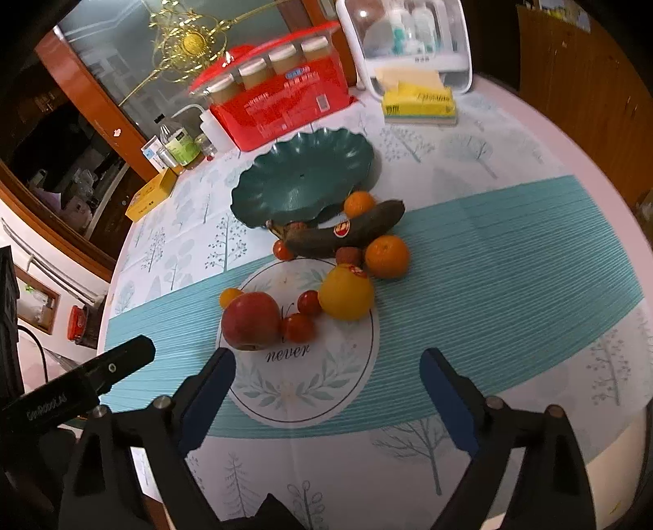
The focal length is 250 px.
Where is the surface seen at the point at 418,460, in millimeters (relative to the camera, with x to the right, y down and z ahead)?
(82, 162, 170)

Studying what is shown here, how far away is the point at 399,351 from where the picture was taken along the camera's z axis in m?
0.22

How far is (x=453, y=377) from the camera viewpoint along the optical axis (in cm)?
8.1

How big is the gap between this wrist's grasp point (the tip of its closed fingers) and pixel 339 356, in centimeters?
11.8

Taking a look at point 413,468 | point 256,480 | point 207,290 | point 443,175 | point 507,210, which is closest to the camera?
point 413,468

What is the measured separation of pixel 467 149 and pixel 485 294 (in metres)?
0.25

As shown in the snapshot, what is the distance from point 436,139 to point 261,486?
0.54 m

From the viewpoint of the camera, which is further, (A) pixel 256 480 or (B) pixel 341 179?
(B) pixel 341 179

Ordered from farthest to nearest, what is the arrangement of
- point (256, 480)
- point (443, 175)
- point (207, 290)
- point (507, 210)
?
point (207, 290) > point (443, 175) > point (507, 210) > point (256, 480)

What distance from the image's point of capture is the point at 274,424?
8.89 inches

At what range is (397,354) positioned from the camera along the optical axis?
224mm

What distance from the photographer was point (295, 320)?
0.24 meters

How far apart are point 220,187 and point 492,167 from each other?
50.5 centimetres

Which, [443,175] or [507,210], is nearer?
[507,210]

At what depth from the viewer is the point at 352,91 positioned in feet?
1.69

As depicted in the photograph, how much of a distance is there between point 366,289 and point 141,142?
0.82 m

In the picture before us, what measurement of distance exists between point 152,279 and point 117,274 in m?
0.23

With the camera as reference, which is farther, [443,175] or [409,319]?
[443,175]

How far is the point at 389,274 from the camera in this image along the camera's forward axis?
0.790ft

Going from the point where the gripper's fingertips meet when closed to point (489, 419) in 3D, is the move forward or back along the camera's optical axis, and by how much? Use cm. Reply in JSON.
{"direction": "back", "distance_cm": 6.9}

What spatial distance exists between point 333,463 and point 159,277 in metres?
0.43

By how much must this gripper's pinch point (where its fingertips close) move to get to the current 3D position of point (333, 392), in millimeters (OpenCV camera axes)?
(4, 73, 96)

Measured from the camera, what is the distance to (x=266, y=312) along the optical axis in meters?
0.23

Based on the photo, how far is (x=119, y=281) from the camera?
474mm

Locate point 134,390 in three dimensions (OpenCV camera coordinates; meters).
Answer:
(-0.335, 0.191, 0.306)

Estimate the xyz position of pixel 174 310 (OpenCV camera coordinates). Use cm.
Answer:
(-24.8, 4.8, 34.8)

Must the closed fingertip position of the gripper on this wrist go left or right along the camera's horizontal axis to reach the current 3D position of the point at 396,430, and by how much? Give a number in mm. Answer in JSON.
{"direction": "right", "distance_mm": 61}
